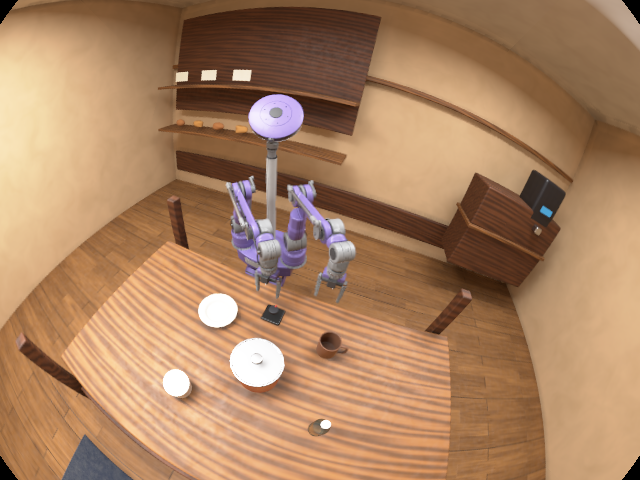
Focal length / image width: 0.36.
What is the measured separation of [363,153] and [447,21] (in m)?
1.94

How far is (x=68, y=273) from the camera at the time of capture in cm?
153.5

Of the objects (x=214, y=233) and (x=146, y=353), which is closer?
(x=146, y=353)

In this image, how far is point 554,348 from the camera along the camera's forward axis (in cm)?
150.7

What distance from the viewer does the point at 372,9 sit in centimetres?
156.2

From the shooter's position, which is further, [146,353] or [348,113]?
[348,113]

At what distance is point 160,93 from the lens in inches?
94.22

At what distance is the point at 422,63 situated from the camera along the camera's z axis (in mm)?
1799

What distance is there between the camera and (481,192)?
184.0 cm

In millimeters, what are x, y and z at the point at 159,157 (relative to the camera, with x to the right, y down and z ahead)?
(-2583, -1328, 2960)

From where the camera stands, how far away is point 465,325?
219.1 centimetres

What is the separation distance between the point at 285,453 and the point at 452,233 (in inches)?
99.19

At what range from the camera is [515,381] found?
158.7 cm

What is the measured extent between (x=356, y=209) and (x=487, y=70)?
2.42 meters

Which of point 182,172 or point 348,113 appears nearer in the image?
point 348,113

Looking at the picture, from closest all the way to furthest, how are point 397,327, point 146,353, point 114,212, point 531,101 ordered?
point 146,353 → point 397,327 → point 531,101 → point 114,212

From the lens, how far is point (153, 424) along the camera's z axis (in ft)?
1.57

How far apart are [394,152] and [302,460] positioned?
9.108ft

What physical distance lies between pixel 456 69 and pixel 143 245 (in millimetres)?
4056

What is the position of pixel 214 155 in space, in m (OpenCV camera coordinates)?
(-1.590, -1.274, 3.102)

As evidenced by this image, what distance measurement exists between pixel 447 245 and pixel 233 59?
334.1 cm

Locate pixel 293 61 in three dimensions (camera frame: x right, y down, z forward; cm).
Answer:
(-28.4, -191.6, 197.4)

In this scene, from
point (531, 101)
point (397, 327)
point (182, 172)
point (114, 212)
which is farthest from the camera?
point (182, 172)
